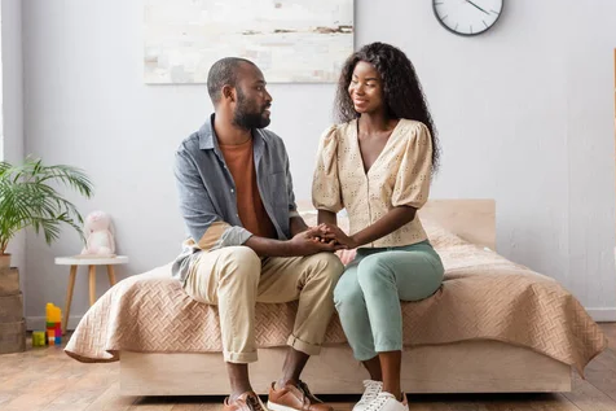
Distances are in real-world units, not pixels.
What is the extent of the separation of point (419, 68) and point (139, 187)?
147 cm

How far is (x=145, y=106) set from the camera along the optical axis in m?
4.55

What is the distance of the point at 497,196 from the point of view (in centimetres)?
453

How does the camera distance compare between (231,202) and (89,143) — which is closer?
(231,202)

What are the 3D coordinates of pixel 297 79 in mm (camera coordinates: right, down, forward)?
(-52, -598, 4484)

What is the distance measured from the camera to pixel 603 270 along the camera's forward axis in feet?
14.9

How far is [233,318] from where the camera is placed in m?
2.52

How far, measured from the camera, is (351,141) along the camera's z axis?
2.82 metres

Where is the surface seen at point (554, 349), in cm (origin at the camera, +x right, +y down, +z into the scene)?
(71, 41, 270)

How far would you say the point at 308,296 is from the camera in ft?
8.70

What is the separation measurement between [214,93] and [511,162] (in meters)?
2.17

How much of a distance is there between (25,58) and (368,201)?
97.9 inches

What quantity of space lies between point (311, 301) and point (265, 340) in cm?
23

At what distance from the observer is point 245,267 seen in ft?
8.30

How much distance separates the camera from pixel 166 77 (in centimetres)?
451

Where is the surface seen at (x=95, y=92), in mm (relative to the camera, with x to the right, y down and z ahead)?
(-1028, -544, 4557)

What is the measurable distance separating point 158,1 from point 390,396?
266cm

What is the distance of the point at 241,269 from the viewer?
99.6 inches

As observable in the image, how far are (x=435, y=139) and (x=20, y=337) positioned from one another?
202 centimetres

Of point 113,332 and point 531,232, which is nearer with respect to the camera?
point 113,332
